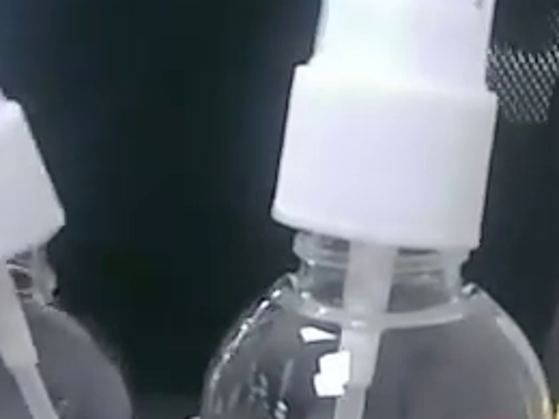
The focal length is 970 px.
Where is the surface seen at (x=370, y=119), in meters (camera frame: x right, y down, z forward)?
(0.010, -0.010, 0.104)

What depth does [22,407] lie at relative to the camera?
0.159m

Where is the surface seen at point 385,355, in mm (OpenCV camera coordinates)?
(12, 17, 109)

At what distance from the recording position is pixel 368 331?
4.29 inches

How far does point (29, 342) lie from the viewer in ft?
0.522

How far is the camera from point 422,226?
105mm

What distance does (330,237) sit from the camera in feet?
0.359

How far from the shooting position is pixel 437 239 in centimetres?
10.6

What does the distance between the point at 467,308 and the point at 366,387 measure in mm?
15

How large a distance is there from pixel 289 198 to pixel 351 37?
0.019 meters

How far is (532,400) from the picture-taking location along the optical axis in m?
0.114

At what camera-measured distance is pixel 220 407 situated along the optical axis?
0.118 meters

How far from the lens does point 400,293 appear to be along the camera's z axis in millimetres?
109

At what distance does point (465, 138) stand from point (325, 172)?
0.052 feet

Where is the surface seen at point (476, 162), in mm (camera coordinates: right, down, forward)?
(22, -5, 108)
